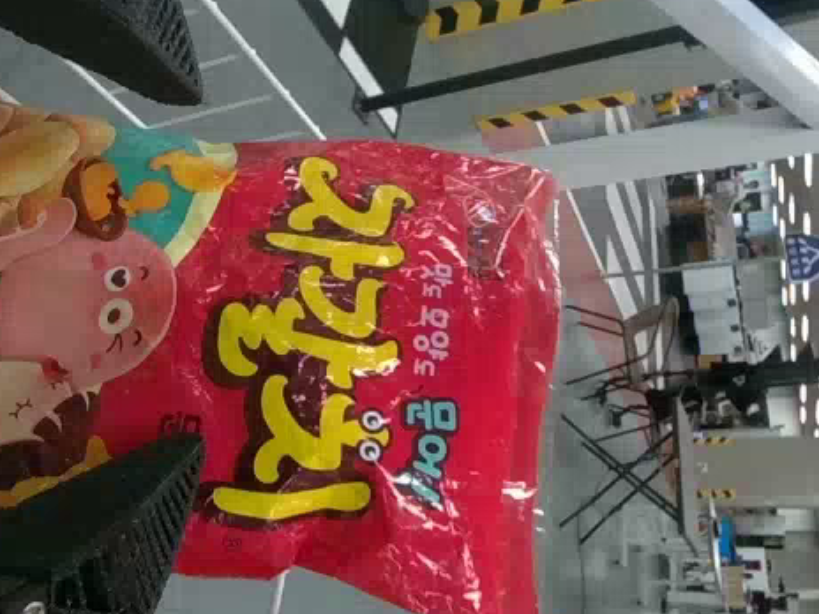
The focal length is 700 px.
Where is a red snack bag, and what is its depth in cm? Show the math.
Pixel: (336, 309)
Edge pixels: (201, 573), (249, 143)
Size in the image = sqrt((249 - 201)^2 + (573 - 143)^2) = 433 px
Actual size: about 14.4 cm
Distance = focal length * actual size / size in the image = 700 * 14.4 / 433 = 23.3 cm
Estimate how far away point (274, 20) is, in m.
2.01
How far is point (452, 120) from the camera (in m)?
3.17
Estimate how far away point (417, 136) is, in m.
2.82
